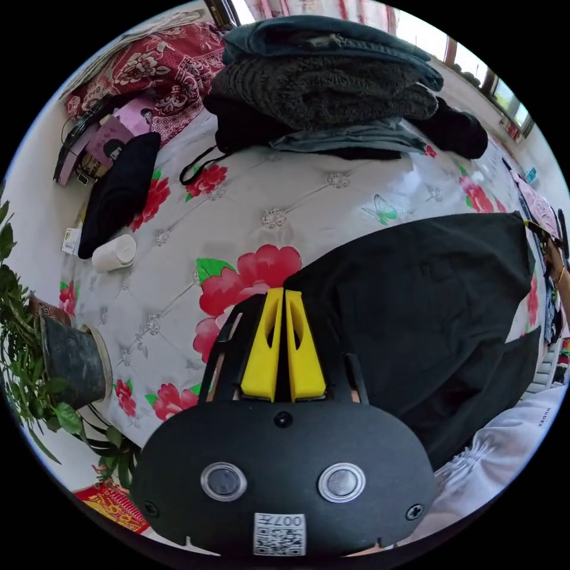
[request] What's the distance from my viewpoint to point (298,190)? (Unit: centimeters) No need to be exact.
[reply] 24 cm
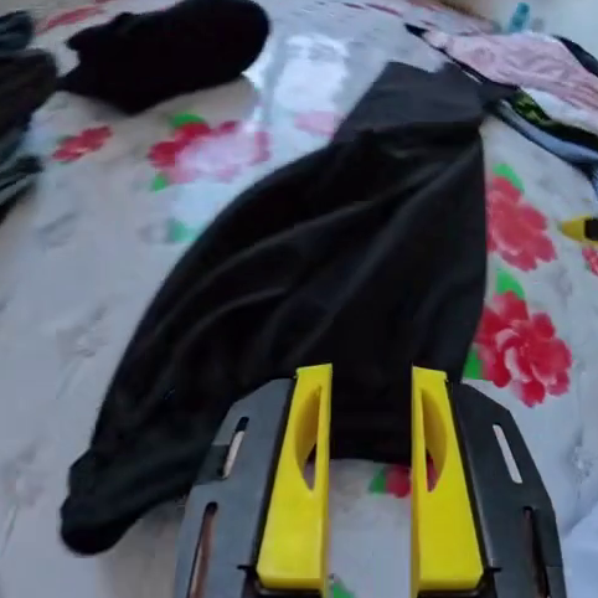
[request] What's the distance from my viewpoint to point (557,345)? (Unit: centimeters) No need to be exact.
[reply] 34 cm
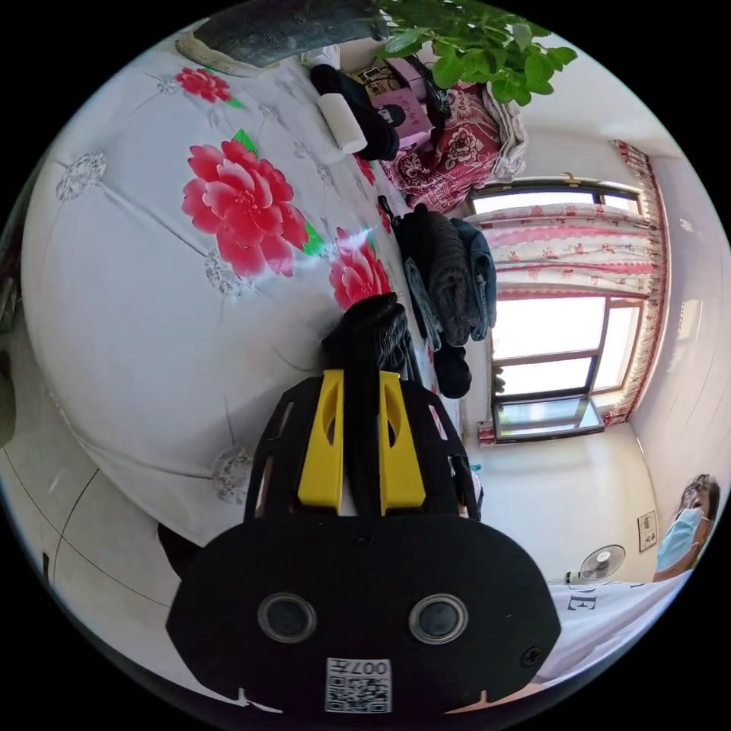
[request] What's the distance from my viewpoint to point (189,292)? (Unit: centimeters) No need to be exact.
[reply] 9 cm
